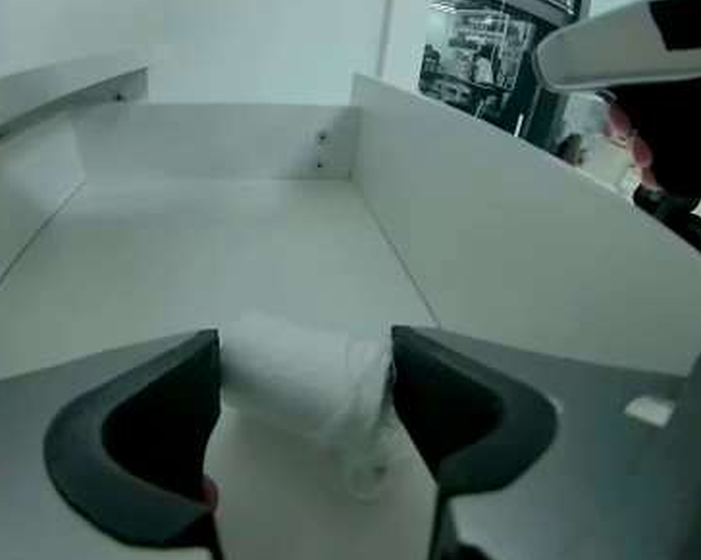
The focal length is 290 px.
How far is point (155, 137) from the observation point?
205 millimetres

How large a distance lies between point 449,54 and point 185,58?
3.690ft

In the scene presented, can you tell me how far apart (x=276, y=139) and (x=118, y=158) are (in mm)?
158

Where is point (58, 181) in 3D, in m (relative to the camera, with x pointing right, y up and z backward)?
(-0.250, 0.067, -0.167)

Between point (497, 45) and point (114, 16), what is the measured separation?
142.9 centimetres

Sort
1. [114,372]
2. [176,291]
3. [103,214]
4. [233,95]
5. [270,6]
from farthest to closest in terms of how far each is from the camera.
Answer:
[233,95], [270,6], [103,214], [176,291], [114,372]

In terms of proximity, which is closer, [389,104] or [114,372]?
[114,372]

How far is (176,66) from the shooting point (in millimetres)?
400

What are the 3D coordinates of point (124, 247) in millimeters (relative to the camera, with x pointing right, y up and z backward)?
(-160, 14, -171)

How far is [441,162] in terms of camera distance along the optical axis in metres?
0.16

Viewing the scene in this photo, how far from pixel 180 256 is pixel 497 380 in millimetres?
190

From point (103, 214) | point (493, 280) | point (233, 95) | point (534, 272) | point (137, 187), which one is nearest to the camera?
point (534, 272)

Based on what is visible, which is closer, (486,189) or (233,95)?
(486,189)

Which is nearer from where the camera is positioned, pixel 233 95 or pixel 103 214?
pixel 103 214

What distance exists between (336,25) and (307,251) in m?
0.54

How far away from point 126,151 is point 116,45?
416 millimetres

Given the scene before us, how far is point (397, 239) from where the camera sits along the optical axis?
220mm

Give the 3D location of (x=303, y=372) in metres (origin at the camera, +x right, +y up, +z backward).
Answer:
(-0.014, -0.029, -0.092)

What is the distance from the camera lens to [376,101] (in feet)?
0.70

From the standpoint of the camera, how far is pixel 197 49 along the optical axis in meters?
0.39

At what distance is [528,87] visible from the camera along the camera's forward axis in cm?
104.5

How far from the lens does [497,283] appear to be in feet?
0.45

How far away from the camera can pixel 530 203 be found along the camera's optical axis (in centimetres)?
10.9
